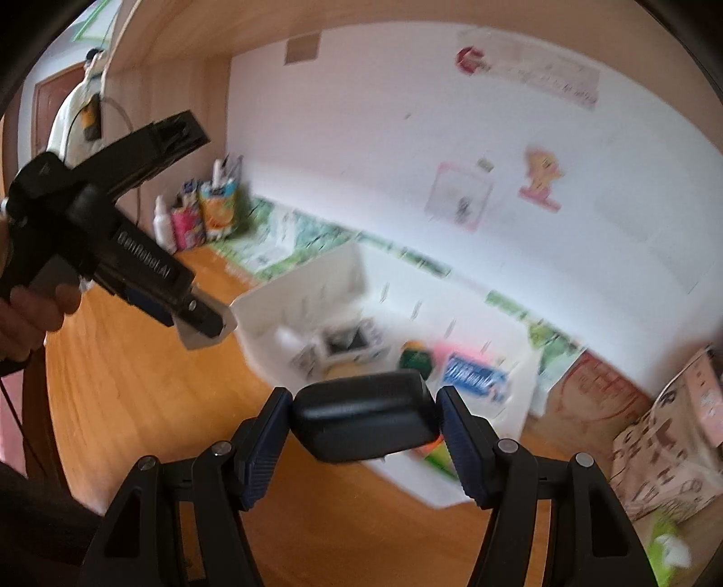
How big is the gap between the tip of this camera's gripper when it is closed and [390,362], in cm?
22.5

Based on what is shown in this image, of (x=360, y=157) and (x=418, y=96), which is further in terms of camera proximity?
(x=360, y=157)

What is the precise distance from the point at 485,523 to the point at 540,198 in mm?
344

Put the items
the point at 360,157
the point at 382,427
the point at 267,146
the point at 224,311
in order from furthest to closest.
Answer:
the point at 267,146 → the point at 360,157 → the point at 224,311 → the point at 382,427

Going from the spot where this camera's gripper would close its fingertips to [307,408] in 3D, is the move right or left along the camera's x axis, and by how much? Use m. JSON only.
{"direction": "left", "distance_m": 0.022}

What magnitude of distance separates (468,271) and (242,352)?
307 millimetres

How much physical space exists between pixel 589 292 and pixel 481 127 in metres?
0.224

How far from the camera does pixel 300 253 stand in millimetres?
512

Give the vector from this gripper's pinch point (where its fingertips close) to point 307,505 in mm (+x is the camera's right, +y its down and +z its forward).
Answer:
(-54, 133, 80)

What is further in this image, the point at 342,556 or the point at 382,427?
the point at 342,556

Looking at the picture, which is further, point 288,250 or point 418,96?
point 288,250

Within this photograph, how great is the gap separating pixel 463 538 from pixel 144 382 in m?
0.401

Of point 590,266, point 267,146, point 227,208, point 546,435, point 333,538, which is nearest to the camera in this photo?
point 333,538

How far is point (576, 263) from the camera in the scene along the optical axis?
0.801 ft

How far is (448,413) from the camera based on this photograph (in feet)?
0.302

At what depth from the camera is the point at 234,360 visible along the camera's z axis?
0.320 meters

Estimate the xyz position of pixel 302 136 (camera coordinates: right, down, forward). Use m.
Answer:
(-0.104, -0.299, 0.377)

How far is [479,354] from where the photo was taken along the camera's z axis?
1.226ft

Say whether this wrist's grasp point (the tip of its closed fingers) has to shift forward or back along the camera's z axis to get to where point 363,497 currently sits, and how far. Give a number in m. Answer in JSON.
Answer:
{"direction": "forward", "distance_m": 0.093}

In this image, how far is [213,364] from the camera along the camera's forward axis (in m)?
0.310

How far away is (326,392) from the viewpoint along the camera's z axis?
100 millimetres

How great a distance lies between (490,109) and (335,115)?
221mm

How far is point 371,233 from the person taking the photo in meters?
0.399

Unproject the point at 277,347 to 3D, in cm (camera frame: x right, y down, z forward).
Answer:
(-10.0, 3.2, 30.5)

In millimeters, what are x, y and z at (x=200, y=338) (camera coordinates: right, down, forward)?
(-106, 12, 157)

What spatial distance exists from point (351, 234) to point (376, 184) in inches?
3.58

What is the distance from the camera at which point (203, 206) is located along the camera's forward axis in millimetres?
477
